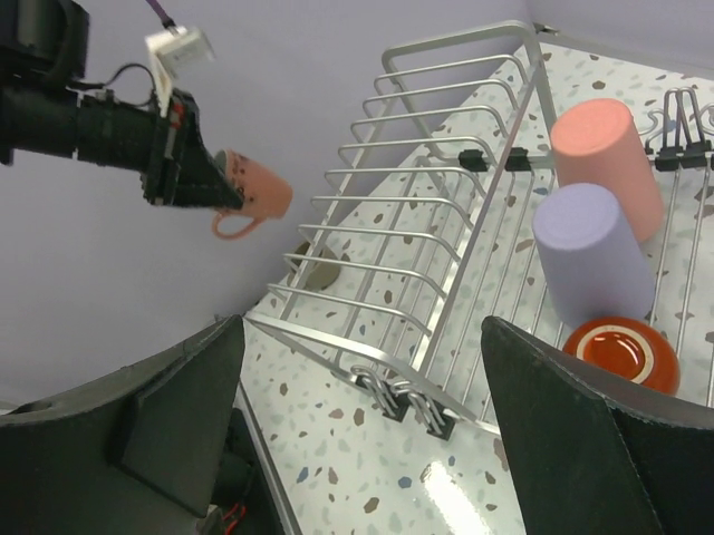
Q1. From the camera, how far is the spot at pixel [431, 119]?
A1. about 73.7 centimeters

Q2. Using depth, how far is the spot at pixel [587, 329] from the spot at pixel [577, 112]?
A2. about 18.0 centimeters

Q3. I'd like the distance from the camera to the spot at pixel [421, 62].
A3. about 68.0 centimeters

